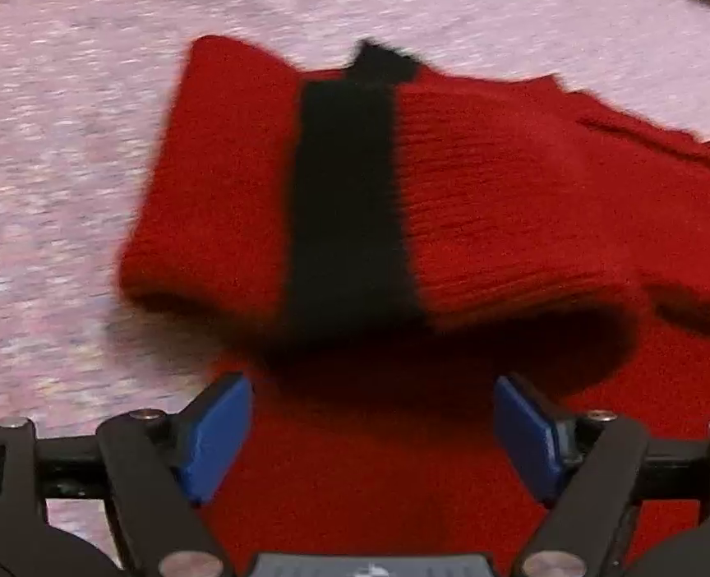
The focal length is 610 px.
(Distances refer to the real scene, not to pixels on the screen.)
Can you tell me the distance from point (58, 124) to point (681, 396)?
317 millimetres

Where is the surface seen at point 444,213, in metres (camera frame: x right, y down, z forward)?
(0.029, -0.024, 0.197)

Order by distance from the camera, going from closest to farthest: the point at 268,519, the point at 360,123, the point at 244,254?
the point at 268,519 < the point at 244,254 < the point at 360,123

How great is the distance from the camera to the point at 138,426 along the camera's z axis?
99 mm

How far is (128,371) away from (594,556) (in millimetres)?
179

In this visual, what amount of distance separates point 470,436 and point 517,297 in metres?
0.056

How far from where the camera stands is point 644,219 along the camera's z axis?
0.283 meters

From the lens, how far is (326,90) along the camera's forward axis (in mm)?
230

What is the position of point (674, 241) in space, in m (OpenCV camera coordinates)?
(0.158, -0.021, 0.275)

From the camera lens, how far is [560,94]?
0.361 m

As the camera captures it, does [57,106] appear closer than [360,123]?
No

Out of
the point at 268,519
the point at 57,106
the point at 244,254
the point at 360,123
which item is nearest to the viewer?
the point at 268,519

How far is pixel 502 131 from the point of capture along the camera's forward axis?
0.706 feet

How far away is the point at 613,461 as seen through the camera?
3.38 inches

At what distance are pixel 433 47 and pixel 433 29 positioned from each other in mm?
26

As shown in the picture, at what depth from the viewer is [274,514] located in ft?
0.576

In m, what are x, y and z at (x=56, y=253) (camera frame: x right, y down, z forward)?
(-0.122, -0.012, 0.229)

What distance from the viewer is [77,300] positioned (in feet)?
0.717

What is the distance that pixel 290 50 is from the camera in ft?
1.158

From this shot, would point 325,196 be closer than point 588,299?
No

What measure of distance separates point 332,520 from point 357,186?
0.357 feet

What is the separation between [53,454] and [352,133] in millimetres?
161

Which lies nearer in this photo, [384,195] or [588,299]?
[588,299]
